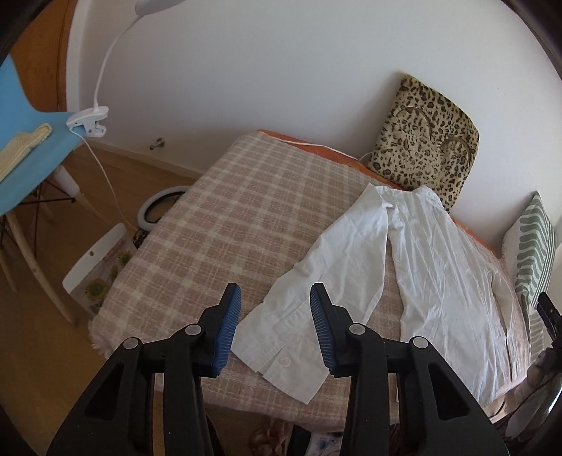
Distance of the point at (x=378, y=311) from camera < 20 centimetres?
no
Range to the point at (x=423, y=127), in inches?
Somewhere near 19.5 inches.
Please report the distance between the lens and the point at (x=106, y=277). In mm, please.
Estimated at 337 millimetres.
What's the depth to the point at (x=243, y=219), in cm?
32.5 centimetres from the camera.
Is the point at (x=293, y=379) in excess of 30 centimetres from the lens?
no
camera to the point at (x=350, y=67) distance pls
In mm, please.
The point at (x=350, y=67) sits about 477 millimetres away.
